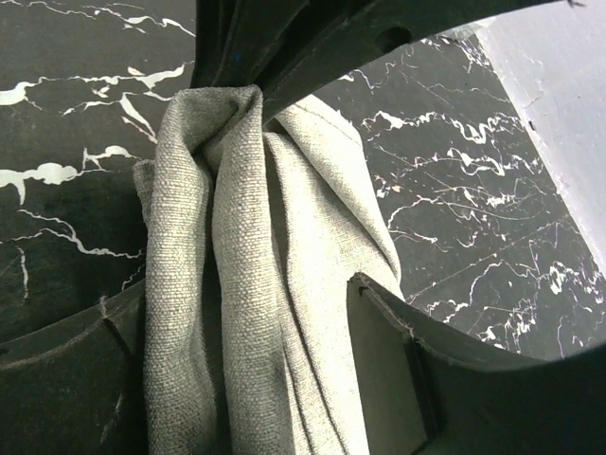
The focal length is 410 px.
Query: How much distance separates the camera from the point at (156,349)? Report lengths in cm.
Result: Close to 10.7cm.
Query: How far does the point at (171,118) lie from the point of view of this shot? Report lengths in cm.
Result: Roughly 11.4cm.
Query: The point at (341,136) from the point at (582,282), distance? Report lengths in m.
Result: I get 0.423m.
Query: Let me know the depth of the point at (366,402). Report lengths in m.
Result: Around 0.118m.
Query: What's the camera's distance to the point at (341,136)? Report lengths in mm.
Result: Roughly 211mm.
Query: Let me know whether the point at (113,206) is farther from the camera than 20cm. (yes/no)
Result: no
